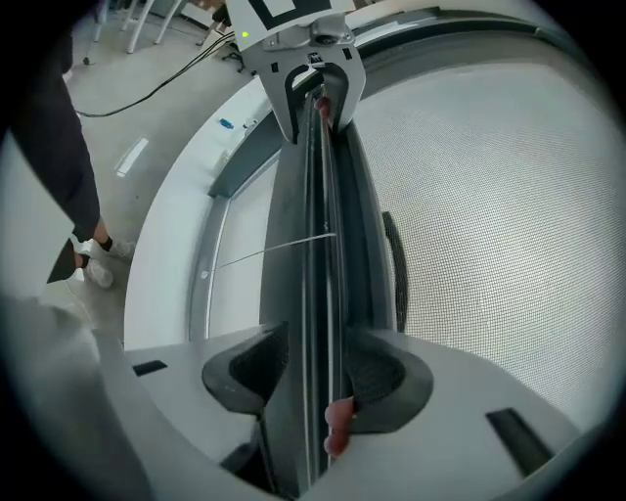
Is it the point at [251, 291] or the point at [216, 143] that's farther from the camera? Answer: point at [216, 143]
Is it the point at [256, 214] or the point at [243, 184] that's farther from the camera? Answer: point at [243, 184]
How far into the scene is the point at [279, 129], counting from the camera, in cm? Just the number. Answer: 40.1
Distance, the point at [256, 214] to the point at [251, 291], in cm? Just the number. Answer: 26.8
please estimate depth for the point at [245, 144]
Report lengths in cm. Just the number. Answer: 43.9
